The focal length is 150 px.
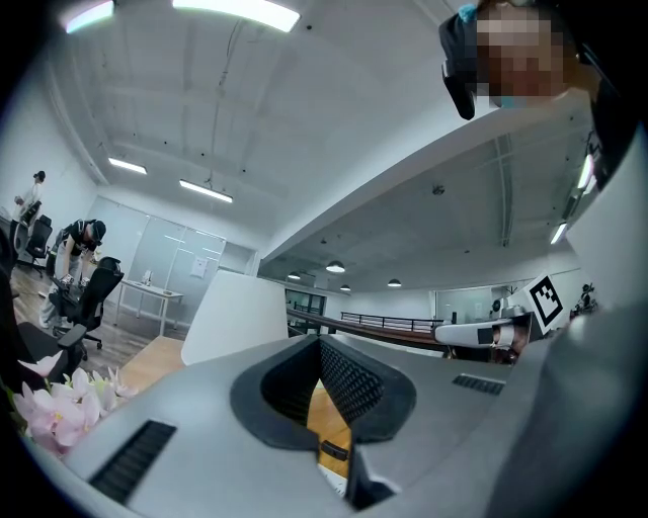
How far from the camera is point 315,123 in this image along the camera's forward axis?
1874 millimetres

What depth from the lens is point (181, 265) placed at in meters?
2.829

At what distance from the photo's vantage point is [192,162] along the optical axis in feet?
8.397

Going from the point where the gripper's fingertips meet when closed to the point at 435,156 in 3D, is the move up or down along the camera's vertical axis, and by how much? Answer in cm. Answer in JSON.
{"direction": "up", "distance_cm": 81.4}

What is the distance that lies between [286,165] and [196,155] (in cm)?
214.3

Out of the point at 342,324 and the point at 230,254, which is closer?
the point at 342,324

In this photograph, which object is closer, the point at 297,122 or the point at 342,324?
the point at 342,324

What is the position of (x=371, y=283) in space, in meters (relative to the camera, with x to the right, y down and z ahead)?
(1.959, 0.952, 5.818)

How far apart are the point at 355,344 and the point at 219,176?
4545 mm

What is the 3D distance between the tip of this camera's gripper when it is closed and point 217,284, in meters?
0.216

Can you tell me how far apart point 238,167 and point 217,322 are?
150.74 inches

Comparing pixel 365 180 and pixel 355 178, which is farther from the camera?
pixel 355 178

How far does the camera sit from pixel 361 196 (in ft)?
4.644

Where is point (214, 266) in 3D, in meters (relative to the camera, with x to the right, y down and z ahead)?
(-2.667, 0.169, 3.336)

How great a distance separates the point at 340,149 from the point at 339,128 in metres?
0.315

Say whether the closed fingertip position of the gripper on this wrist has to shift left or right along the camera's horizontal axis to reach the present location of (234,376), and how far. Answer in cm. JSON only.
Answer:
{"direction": "left", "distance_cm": 4.5}

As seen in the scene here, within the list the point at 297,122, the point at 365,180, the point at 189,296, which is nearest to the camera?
the point at 365,180

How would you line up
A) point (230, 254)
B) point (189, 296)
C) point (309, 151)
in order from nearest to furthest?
point (309, 151), point (189, 296), point (230, 254)

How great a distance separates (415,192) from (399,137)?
131.5 centimetres

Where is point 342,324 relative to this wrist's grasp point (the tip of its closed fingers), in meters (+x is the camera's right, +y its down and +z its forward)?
(0.145, 0.414, 0.937)

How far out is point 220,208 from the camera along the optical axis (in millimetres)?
3668

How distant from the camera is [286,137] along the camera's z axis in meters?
2.152

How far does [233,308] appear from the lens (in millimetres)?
208

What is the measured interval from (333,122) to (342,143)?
13.34 inches

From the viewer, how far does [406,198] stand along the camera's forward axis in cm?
230.1

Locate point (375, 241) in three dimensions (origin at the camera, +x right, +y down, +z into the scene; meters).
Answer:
(1.398, -0.484, 3.831)

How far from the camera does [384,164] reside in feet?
3.687
